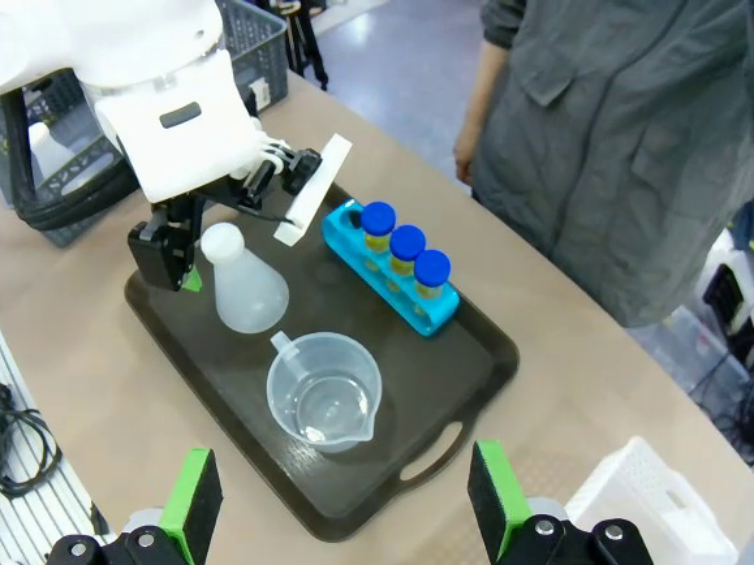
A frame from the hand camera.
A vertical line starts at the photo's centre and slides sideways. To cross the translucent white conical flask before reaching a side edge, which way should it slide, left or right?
Left
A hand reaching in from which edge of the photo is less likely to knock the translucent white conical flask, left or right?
Right
